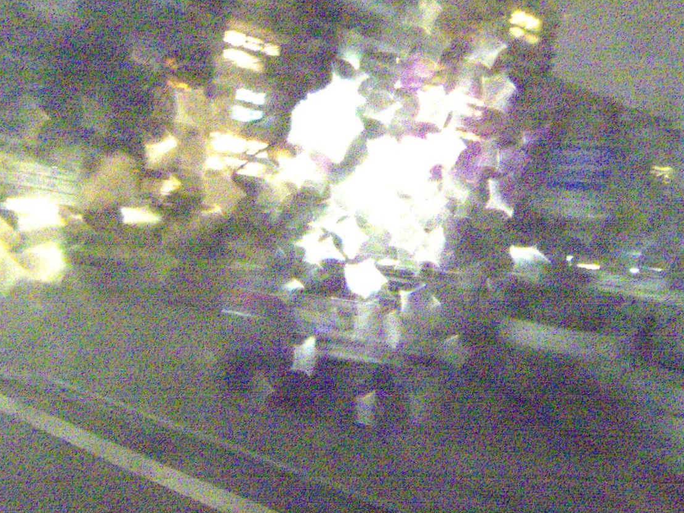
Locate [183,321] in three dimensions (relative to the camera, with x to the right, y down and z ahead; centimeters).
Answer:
(-252, 99, 969)

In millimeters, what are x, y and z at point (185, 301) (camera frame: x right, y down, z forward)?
(-2957, 822, 11534)

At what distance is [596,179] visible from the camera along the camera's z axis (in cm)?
753

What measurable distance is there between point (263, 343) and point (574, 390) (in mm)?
4452

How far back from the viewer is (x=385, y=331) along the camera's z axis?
578cm

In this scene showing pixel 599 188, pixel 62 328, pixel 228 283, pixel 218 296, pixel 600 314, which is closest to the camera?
pixel 599 188

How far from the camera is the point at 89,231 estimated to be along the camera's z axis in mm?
23703

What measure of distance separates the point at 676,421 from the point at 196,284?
1064 centimetres

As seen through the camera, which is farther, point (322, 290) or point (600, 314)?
point (600, 314)

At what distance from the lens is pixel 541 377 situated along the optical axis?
8077mm

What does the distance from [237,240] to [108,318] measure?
17.4 meters

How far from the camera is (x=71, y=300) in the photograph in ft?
34.1

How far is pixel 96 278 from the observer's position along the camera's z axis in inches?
518

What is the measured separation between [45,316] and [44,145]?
21.1 metres

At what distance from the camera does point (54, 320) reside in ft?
28.0

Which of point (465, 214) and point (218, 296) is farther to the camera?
point (218, 296)

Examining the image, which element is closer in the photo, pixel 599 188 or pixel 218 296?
pixel 599 188

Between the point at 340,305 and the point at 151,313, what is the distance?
5.46m

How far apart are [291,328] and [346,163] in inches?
1339

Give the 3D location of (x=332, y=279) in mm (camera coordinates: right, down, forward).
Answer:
(-93, 210, 5705)

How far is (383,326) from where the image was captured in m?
5.72

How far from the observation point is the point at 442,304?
11.8 metres

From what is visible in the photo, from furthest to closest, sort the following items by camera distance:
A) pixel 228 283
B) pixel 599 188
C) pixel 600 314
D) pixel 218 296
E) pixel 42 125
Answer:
pixel 42 125
pixel 228 283
pixel 218 296
pixel 600 314
pixel 599 188
